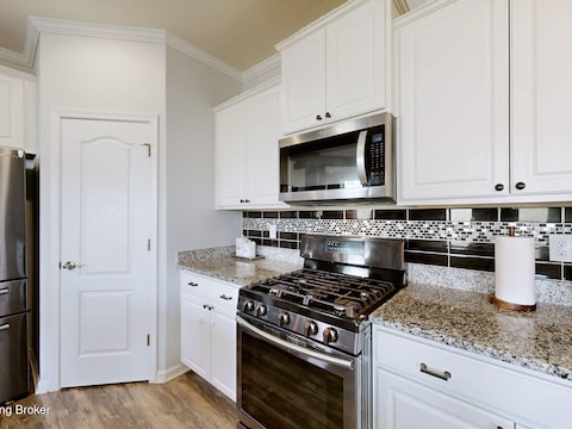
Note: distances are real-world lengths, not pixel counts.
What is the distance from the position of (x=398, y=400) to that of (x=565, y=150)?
3.80ft

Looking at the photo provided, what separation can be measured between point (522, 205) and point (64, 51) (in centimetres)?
321

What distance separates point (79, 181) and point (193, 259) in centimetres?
101

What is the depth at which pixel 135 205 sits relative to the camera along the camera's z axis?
2375mm

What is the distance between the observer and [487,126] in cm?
111

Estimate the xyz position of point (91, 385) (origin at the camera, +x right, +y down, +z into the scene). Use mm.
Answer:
(-1465, 1312, 2341)

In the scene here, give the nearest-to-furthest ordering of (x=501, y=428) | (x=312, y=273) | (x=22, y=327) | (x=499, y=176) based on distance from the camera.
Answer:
(x=501, y=428) < (x=499, y=176) < (x=312, y=273) < (x=22, y=327)

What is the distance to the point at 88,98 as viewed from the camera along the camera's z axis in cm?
234

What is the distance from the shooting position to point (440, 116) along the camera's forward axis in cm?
124

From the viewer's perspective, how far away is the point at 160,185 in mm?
2395

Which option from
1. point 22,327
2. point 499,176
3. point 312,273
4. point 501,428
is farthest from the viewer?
point 22,327

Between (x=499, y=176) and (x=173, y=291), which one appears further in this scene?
(x=173, y=291)

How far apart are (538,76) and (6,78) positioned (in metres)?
3.45

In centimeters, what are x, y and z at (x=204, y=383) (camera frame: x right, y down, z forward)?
(-63, 134, 232)

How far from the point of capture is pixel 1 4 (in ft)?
7.02

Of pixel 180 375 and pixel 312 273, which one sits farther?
pixel 180 375

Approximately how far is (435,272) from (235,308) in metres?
1.26

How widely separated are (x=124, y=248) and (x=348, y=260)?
1752 mm

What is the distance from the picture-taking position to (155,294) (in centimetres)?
237

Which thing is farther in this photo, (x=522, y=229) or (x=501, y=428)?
(x=522, y=229)

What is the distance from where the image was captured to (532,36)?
991 mm

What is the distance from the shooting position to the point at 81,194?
7.60 ft

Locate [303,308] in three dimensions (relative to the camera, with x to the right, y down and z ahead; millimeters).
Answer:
(92, 441, 1316)
